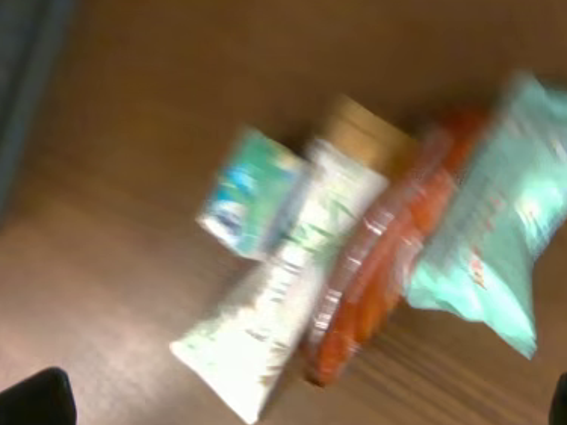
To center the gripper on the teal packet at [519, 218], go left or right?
right

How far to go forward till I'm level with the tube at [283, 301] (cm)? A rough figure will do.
17

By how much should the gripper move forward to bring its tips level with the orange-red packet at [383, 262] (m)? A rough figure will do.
0.16

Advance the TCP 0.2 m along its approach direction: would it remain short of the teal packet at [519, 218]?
No.

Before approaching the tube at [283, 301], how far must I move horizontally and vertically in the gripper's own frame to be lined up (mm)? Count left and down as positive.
+17, +93

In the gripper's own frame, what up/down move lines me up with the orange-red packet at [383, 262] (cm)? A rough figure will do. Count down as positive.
+6

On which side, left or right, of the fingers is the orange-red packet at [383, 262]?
right

